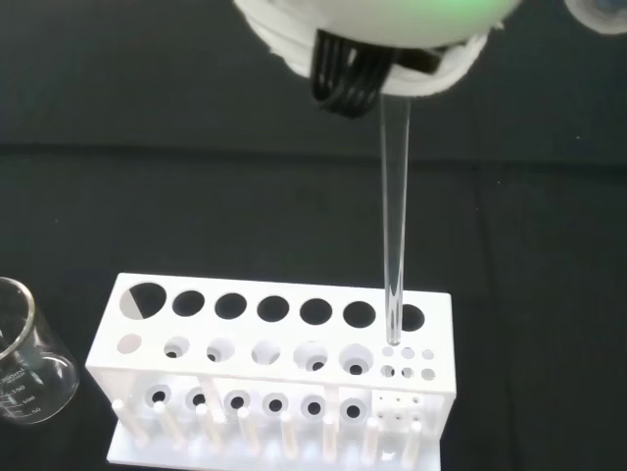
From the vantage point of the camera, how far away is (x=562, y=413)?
0.443 metres

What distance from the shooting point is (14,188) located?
23.31 inches

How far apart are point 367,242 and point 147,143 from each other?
26.0 centimetres

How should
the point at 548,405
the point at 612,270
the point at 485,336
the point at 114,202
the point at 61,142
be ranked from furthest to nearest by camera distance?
the point at 61,142 > the point at 114,202 > the point at 612,270 > the point at 485,336 > the point at 548,405

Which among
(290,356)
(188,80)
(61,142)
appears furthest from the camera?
(188,80)

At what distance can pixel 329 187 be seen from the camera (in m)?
0.587

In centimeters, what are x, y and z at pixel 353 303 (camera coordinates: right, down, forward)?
(2.5, 4.6, 40.7)

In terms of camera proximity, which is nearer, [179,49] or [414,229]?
[414,229]

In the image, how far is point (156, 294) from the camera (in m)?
0.465

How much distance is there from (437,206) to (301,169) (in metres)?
0.141

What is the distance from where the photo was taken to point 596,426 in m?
0.437

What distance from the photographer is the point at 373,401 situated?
0.438 m

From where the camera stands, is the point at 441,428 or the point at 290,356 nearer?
the point at 290,356

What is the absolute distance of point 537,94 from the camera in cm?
67.0

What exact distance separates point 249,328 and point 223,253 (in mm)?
160

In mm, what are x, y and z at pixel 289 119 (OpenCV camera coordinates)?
(-29, -128, 651)

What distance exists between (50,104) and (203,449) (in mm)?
440

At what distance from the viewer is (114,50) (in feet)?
2.401

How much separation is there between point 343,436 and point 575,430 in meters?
0.167

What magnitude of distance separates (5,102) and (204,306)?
43.0 cm

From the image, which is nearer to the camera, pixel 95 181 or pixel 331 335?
pixel 331 335

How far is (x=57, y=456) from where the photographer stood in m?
0.430

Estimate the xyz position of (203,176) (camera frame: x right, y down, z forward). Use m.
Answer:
(-0.113, -0.061, 0.600)
